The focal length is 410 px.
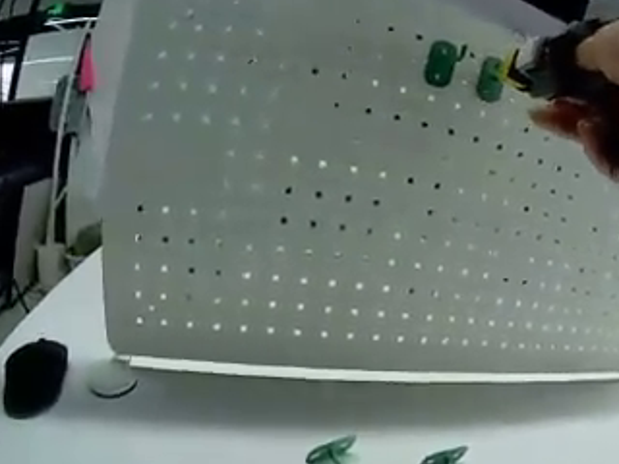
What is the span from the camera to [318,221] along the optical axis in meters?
0.36

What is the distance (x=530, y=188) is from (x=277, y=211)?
0.24 metres

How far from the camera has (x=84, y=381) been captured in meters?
0.33

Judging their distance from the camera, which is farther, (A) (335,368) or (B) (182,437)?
(A) (335,368)

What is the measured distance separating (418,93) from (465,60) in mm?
55

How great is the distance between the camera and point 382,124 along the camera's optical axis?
34.2 centimetres

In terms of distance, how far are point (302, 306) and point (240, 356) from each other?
0.260 ft

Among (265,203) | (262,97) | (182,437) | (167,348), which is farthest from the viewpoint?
(167,348)

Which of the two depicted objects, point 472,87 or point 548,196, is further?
point 548,196

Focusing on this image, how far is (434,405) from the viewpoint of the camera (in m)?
0.36

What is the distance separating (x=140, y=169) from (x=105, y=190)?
1.50 inches

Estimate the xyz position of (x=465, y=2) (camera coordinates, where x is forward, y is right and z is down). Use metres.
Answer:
(2.643, 1.003, -1.821)

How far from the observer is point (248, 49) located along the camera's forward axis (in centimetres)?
31.9

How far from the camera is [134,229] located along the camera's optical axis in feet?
1.14

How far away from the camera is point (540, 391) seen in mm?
397

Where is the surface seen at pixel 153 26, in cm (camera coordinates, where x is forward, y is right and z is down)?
(30.6, -14.6, -18.0)

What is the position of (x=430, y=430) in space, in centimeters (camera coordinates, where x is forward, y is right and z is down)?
(32.3, 10.3, 17.6)

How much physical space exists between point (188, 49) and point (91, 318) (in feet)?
1.07

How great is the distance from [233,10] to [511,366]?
47.3cm

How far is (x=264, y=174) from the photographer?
345mm

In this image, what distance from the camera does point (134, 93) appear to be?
31.9 centimetres

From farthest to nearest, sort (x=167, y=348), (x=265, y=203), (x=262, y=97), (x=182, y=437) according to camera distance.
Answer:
1. (x=167, y=348)
2. (x=265, y=203)
3. (x=262, y=97)
4. (x=182, y=437)

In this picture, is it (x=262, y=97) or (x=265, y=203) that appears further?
(x=265, y=203)
